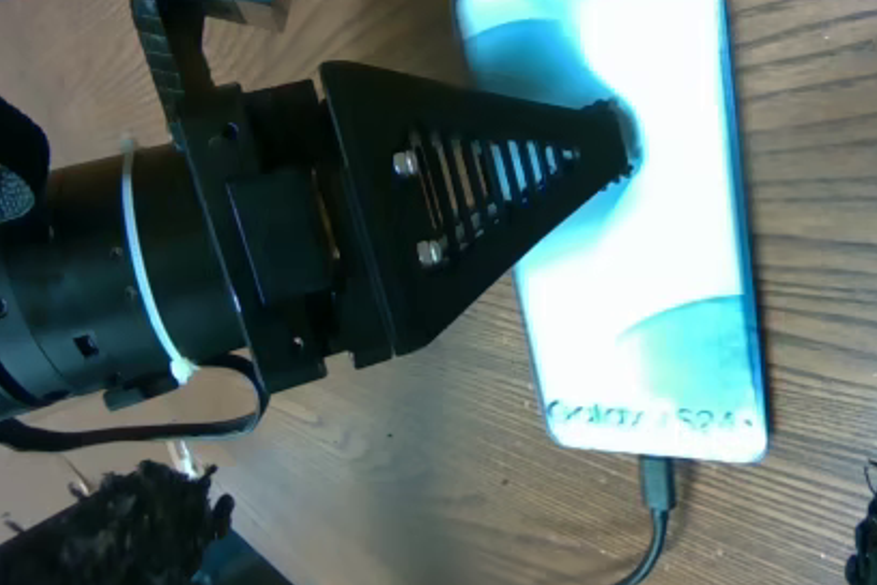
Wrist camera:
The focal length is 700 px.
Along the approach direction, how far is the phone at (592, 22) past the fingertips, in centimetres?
13.5
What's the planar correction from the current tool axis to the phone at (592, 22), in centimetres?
1.4 right, 4.7 up
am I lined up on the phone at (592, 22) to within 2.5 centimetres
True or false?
false
